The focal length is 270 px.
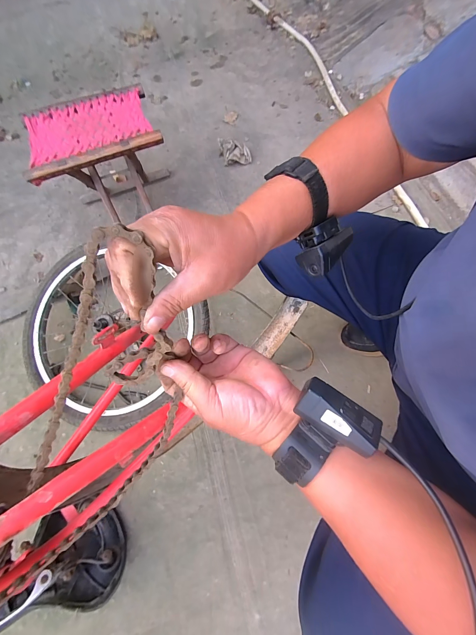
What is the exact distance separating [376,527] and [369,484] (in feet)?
0.09

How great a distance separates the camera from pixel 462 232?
0.20 m

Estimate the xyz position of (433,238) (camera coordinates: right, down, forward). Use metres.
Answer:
(0.307, -0.125, 0.412)

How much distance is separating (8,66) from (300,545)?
83.29 inches

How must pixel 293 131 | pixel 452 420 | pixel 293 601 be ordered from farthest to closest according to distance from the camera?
pixel 293 131
pixel 293 601
pixel 452 420

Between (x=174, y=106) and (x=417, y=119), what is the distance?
128.4 centimetres

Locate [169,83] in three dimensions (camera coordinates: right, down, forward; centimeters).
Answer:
(-30.8, -106.9, 120.3)

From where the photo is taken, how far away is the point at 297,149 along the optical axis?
0.96 meters

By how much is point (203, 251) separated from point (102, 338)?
0.668ft

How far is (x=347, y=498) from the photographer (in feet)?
0.74

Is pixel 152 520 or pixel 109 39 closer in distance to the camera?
pixel 152 520

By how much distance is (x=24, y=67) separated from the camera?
1.25 metres

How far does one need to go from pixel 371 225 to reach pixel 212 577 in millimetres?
740

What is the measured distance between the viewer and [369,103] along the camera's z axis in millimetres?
256

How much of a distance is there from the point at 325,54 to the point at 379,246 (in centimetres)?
123.7

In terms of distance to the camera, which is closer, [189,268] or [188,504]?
[189,268]

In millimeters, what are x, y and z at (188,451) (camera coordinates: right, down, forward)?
(-117, 316, 668)

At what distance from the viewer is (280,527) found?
0.59m

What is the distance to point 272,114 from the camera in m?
1.05

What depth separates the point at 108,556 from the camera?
541 millimetres

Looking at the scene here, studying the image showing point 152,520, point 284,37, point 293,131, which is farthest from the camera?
point 284,37

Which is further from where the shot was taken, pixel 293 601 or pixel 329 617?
pixel 293 601

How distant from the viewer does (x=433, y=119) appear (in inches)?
8.02
